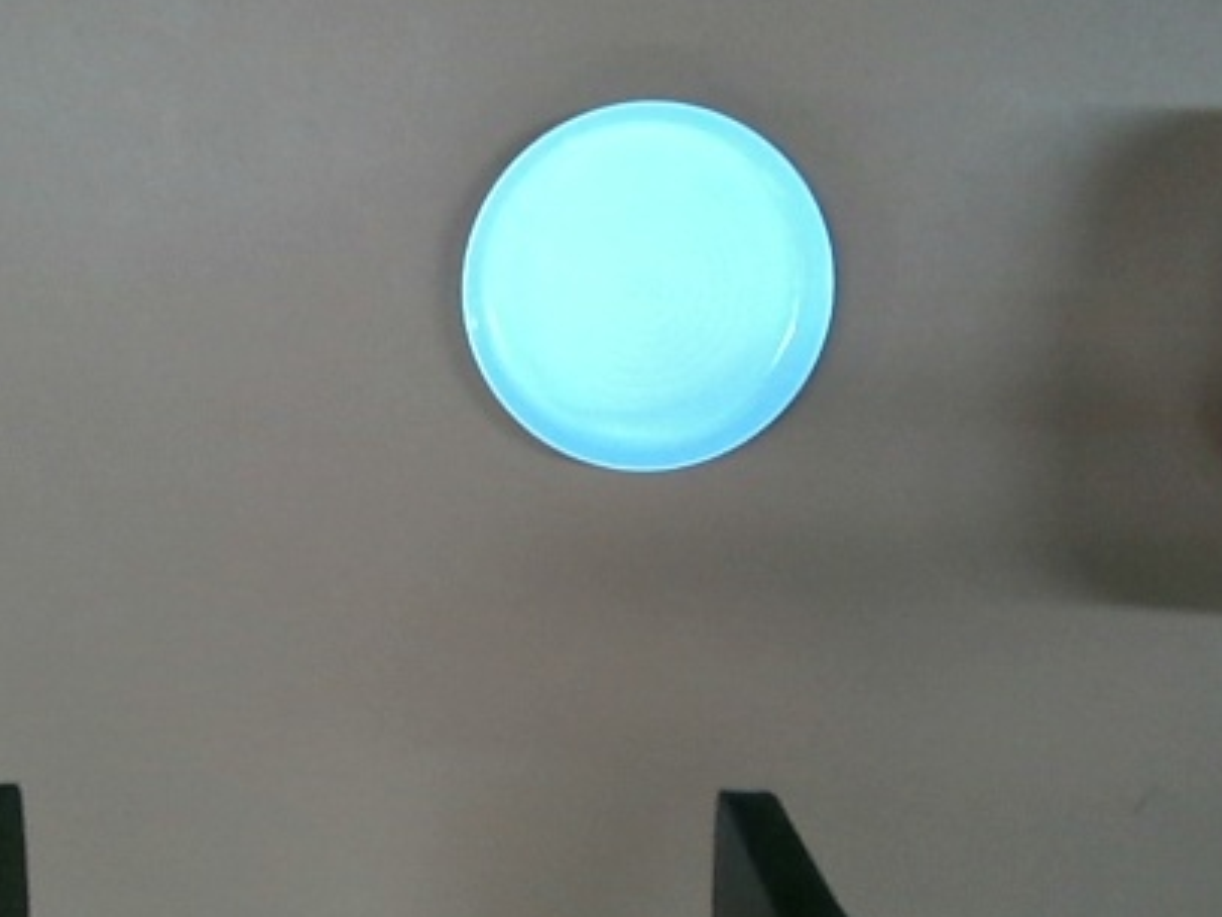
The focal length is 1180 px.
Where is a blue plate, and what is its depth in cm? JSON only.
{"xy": [651, 264], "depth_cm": 59.5}
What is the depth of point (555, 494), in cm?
62.4
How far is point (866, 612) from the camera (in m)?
0.624
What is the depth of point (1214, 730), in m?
0.622
